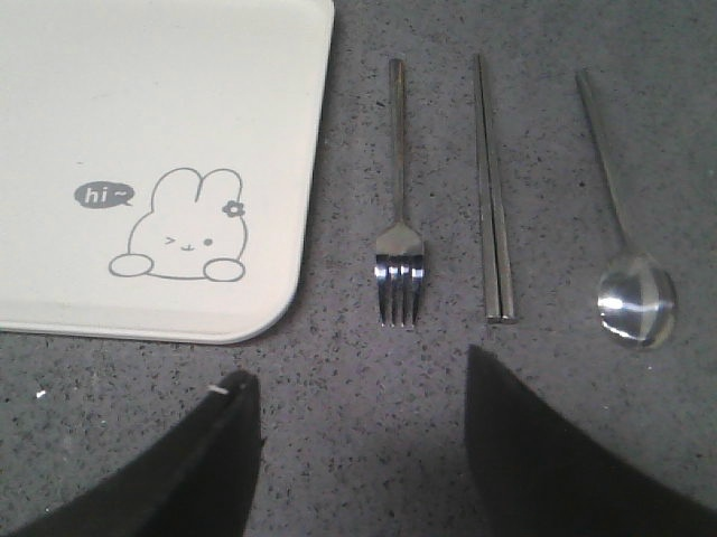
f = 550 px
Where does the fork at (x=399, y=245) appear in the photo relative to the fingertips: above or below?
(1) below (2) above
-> 2
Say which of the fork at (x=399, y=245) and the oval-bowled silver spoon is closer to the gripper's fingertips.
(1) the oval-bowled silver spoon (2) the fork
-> 2
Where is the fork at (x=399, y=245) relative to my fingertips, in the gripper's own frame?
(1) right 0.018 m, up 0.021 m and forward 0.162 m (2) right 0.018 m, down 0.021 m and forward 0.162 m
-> 2
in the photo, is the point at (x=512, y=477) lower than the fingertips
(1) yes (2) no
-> 1
